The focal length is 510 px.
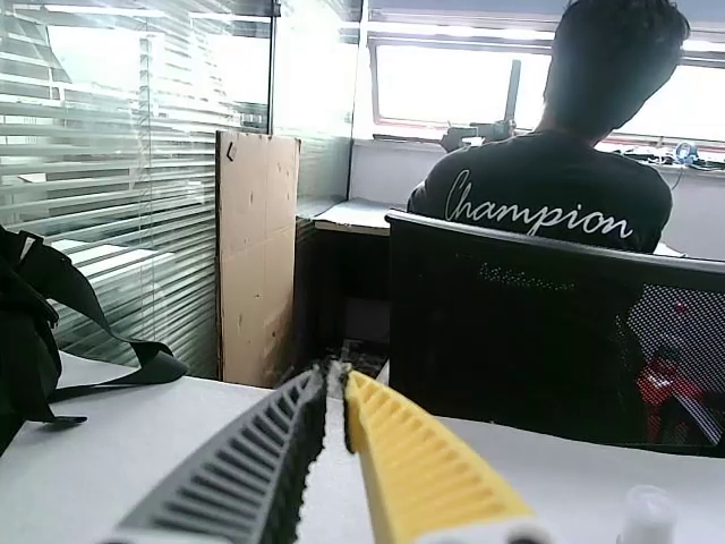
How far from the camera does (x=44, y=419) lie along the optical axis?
0.369 meters

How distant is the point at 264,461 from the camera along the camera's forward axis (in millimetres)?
94

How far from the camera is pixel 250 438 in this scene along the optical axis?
0.325 feet
